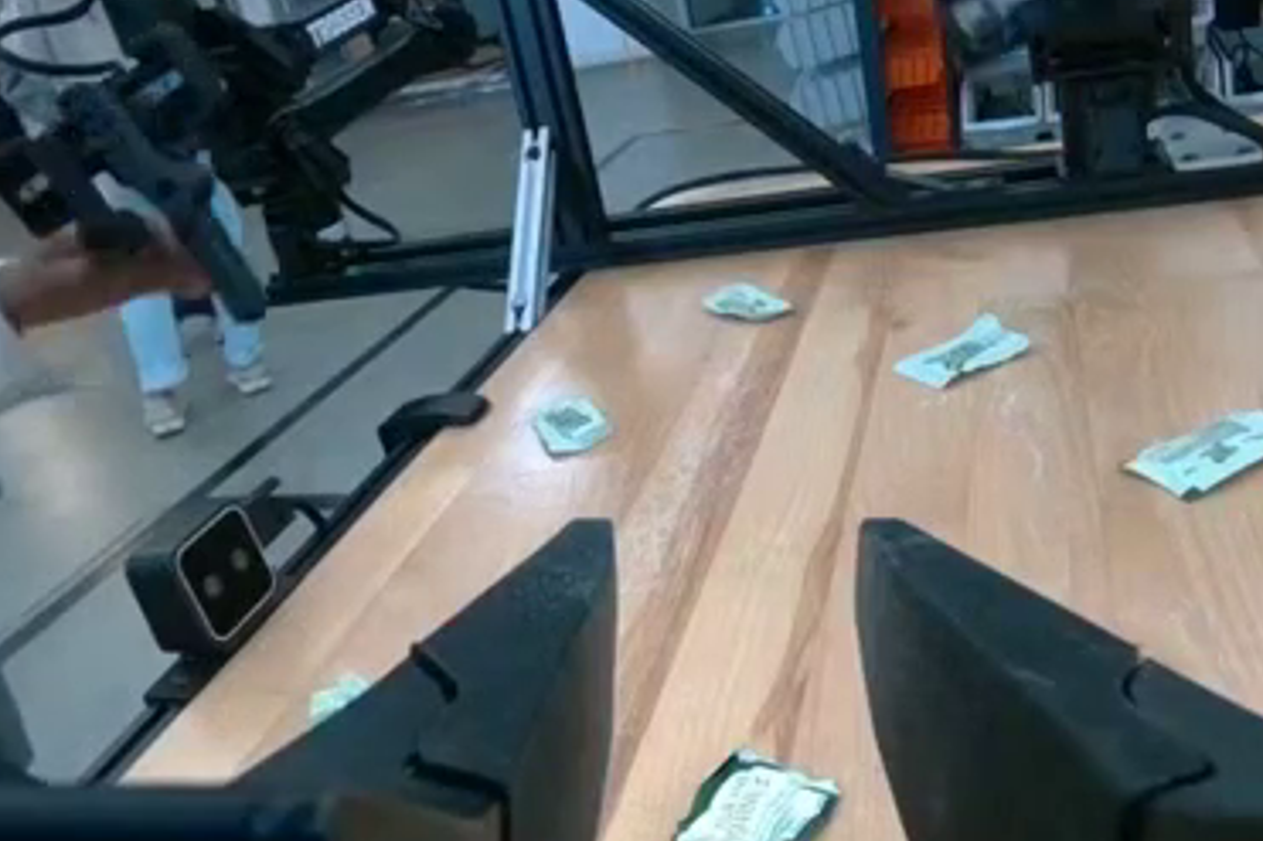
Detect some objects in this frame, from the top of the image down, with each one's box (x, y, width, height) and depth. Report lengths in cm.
1. green white packet: [705, 283, 88, 40], 66.2 cm
2. green white packet: [895, 313, 137, 75], 53.6 cm
3. green white packet: [531, 398, 78, 58], 55.4 cm

